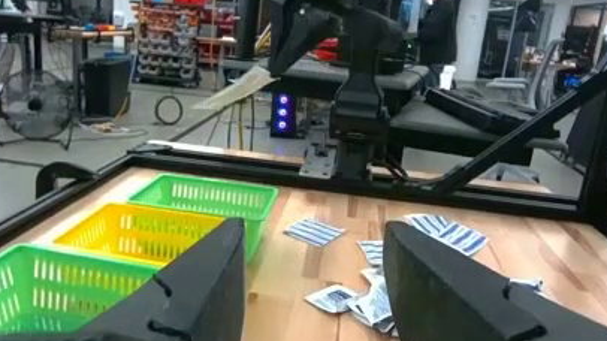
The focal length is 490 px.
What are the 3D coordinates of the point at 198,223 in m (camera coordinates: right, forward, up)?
(-0.105, 0.477, -0.052)

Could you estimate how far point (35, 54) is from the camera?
362.0cm

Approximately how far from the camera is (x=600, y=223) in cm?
71.8

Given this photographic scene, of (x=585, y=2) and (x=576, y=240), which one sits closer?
(x=576, y=240)

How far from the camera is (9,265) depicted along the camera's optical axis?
1.180ft

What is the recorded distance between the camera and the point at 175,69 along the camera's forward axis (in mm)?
4903

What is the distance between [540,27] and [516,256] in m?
4.97

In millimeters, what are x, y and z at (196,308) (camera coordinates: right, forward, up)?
(-14, 65, -18)

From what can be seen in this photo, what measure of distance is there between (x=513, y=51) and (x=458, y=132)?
14.541 feet

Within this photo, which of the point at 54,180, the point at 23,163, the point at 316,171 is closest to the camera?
the point at 54,180

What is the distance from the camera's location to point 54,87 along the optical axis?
3650mm

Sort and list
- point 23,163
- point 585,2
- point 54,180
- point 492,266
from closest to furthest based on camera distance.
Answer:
point 492,266 < point 54,180 < point 23,163 < point 585,2

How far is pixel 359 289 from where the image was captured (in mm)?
484

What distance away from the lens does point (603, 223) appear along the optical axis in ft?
2.35

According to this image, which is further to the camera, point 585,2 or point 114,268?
point 585,2

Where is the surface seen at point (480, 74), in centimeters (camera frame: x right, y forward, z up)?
(181.5, 504.3, 99.6)

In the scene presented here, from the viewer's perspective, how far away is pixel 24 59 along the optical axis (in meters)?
3.61

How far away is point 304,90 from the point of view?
3.870ft

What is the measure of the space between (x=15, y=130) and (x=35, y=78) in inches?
17.47

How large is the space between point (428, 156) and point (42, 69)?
3.58 metres

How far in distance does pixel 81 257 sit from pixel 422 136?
82.6cm

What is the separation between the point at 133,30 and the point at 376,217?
4.68 meters
